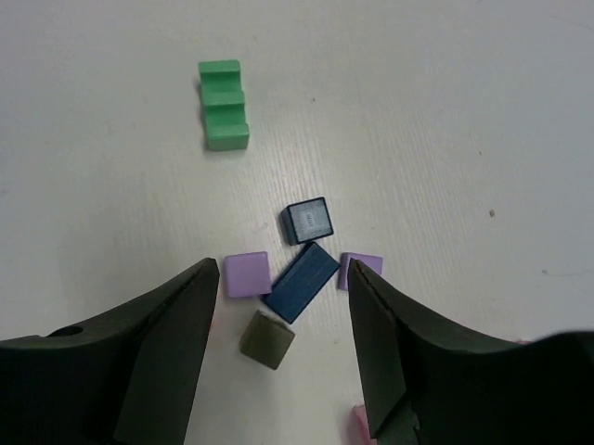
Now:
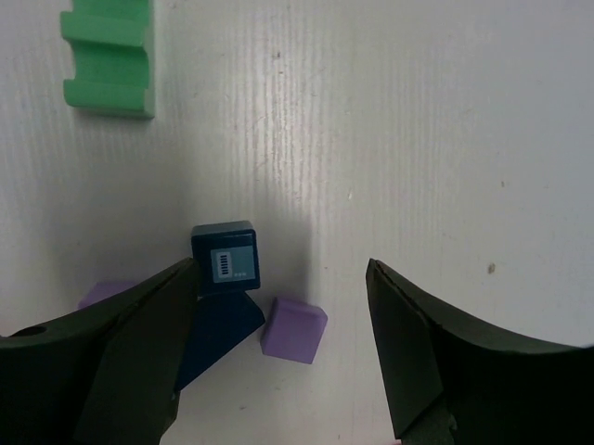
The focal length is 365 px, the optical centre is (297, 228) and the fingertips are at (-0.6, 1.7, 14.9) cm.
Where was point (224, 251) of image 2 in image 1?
[308, 211]
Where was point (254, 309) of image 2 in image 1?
[331, 256]
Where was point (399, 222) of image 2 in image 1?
[415, 189]
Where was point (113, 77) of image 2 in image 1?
[229, 123]
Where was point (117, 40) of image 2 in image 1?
[230, 101]
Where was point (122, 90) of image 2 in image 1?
[233, 127]
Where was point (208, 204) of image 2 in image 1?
[287, 196]
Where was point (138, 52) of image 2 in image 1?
[240, 106]
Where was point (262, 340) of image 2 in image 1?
[339, 282]
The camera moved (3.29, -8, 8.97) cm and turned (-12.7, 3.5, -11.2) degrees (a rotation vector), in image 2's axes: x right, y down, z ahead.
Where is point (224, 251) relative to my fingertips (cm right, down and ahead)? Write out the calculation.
Match in image 1: (308, 211)
Lens distortion: small
Corrected for the turn = (308, 211) rotated by (12.7, -3.5, 11.2) degrees = (297, 129)
Disparity in y = 129 − 251 = -122 px
Pixels from centre = 129 − 228 = -99 px
Depth = (focal length × move down − pixels from centre × move ahead) ÷ disparity = (365 × (-8) − (-99) × 8.97) ÷ (-122) = (-2920 − (-888.03)) ÷ (-122) = -2031.97 ÷ (-122) = 16.7 cm
Right of the camera = (x − centre x) × depth ÷ focal length = (224 − 297) × 16.7 ÷ 365 = -3.3 cm
Down from the camera = (y − centre y) × depth ÷ focal length = (251 − 228) × 16.7 ÷ 365 = 1.1 cm
Offset = (right, down, depth) − fingertips = (-3.3, 1.1, 16.7) − (-0.6, 1.7, 14.9) = (-2.7, -0.6, 1.8) cm
Between the fingers? maybe
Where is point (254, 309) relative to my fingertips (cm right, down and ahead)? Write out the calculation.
Match in image 1: (331, 256)
Lens distortion: small
Corrected for the turn = (331, 256) rotated by (12.7, -3.5, 11.2) degrees = (311, 179)
Disparity in y = 179 − 309 = -130 px
Pixels from centre = 179 − 228 = -49 px
Depth = (focal length × move down − pixels from centre × move ahead) ÷ disparity = (365 × (-8) − (-49) × 8.97) ÷ (-130) = (-2920 − (-439.53)) ÷ (-130) = -2480.47 ÷ (-130) = 19.1 cm
Right of the camera = (x − centre x) × depth ÷ focal length = (254 − 297) × 19.1 ÷ 365 = -2.3 cm
Down from the camera = (y − centre y) × depth ÷ focal length = (309 − 228) × 19.1 ÷ 365 = 4.2 cm
Offset = (right, down, depth) − fingertips = (-2.3, 4.2, 19.1) − (-0.6, 1.7, 14.9) = (-1.7, 2.5, 4.2) cm
Between the fingers? no
